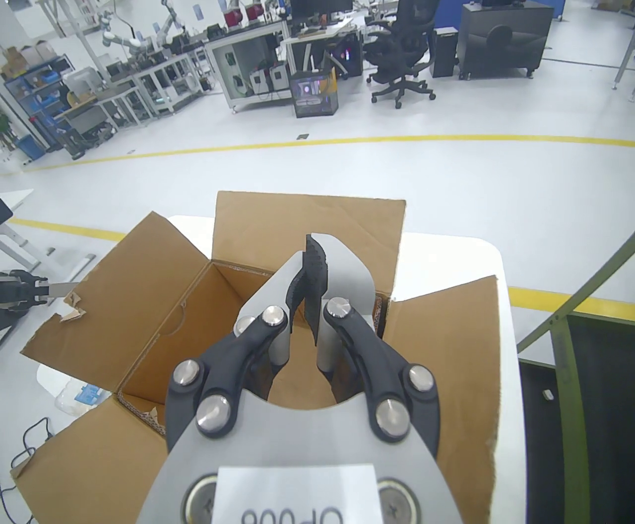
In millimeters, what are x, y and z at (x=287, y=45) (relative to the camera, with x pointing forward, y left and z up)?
(2548, 212, 2329)

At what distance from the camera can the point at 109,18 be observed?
3684 mm

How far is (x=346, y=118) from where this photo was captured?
8.233ft

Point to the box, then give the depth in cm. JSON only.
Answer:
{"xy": [149, 283], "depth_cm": 33.5}

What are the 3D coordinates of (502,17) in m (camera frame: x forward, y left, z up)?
(2.119, -2.048, 2.450)

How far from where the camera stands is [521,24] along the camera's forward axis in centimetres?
210.1

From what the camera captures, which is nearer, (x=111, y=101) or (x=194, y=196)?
(x=194, y=196)

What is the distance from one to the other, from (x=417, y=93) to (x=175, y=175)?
282.9 cm

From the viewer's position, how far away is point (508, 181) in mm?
1434

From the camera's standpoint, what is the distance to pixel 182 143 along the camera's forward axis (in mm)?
3133

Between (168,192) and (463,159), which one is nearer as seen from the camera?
(463,159)

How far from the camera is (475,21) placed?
2220mm

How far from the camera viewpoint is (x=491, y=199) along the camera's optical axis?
1.369 m

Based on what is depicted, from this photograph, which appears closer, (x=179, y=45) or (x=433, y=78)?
(x=433, y=78)

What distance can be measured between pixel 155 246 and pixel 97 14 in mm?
6282

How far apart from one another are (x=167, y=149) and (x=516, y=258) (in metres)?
3.769

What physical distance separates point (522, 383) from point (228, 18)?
464.7 cm

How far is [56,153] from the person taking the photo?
166.71 inches
